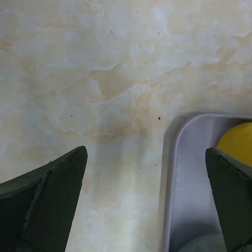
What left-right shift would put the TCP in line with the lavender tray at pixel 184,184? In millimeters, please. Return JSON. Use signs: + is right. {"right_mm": 40}
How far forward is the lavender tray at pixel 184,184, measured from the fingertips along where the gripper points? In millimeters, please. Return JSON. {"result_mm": 11}
